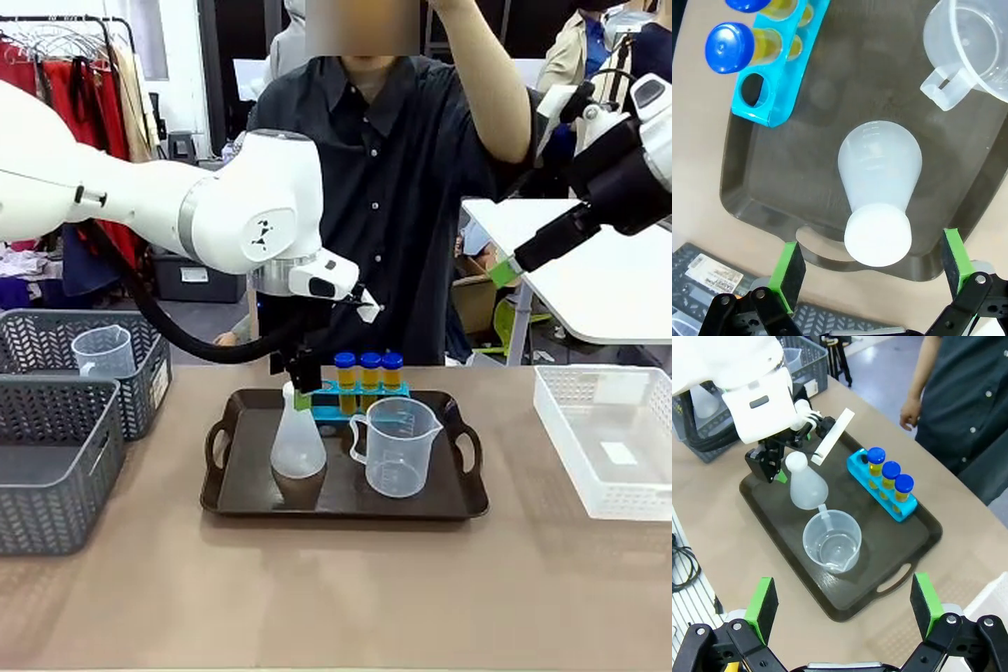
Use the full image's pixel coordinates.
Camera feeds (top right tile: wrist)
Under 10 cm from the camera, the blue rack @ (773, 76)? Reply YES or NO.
NO
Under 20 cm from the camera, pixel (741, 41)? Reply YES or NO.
YES
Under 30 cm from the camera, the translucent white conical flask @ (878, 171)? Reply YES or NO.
YES
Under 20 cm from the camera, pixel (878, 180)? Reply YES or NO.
YES
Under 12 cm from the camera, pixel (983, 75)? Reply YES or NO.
NO
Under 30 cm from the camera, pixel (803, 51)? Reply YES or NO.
YES
